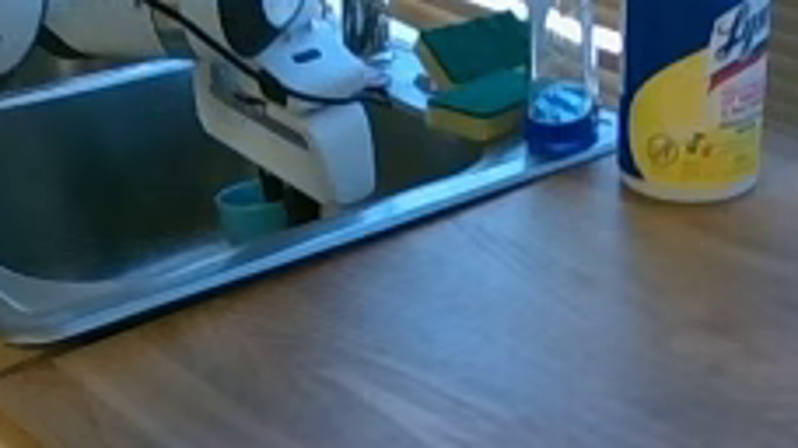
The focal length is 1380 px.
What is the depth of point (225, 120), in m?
1.09
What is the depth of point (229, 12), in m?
0.86
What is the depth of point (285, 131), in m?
1.02
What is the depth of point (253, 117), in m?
1.05
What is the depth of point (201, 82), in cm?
109.0
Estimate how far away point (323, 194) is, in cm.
101.5
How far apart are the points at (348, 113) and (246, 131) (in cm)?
12.1
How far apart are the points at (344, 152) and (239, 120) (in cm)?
12.9
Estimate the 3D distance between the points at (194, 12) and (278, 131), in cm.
17.3
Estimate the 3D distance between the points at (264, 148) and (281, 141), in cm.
3.3
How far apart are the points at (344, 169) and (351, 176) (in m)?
0.008
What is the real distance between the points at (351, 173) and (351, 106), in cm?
4.7
